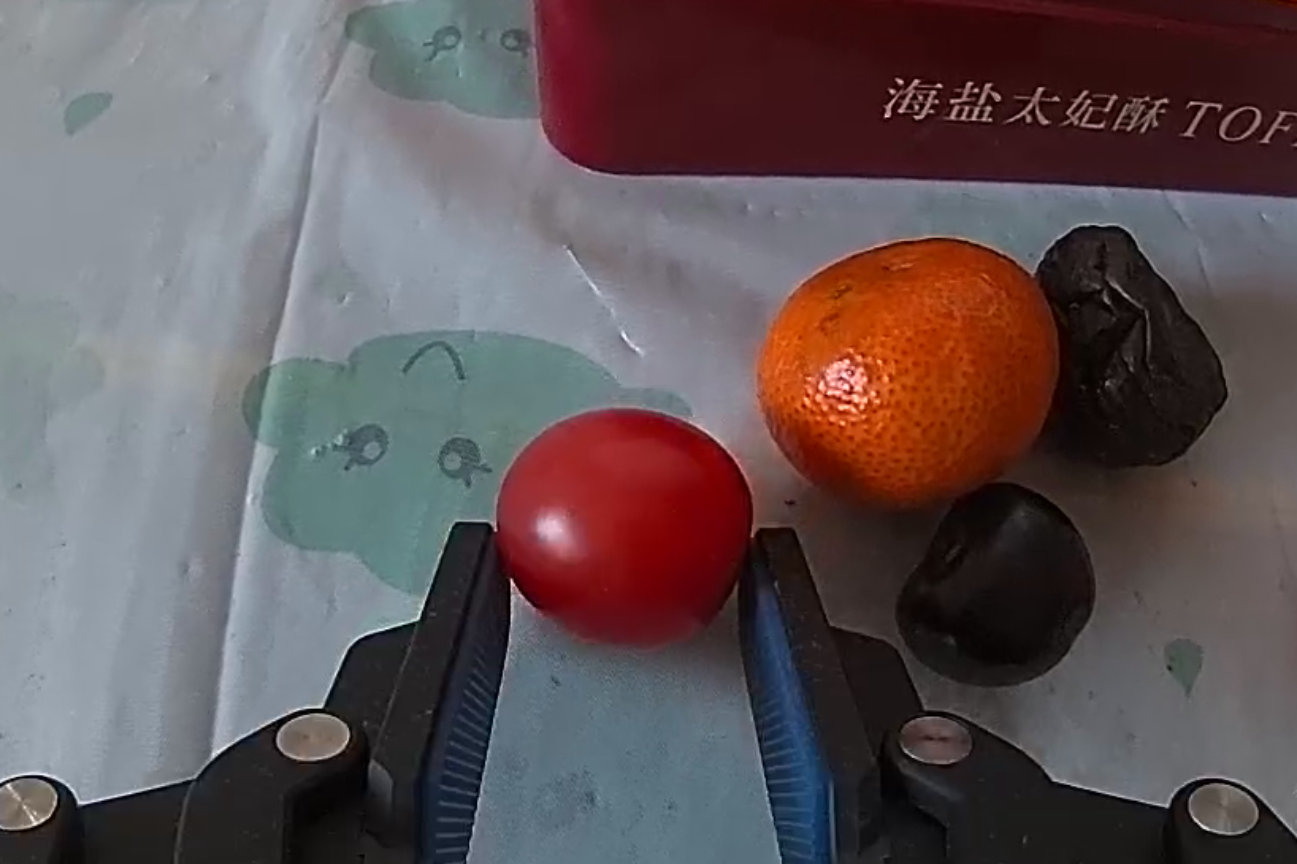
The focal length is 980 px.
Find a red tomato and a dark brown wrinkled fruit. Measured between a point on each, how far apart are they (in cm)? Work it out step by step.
Red tomato: pixel (627, 516), depth ≈ 10.6 cm
Dark brown wrinkled fruit: pixel (1147, 387), depth ≈ 12.3 cm
Difference across the image ≈ 7.4 cm
Depth difference = 12.3 - 10.6 = 1.7 cm
Total distance = √(difference across the image² + depth difference²) = √(7.4² + 1.7²) = 7.6 cm
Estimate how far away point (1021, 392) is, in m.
0.12
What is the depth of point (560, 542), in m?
0.11
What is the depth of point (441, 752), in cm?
8.0
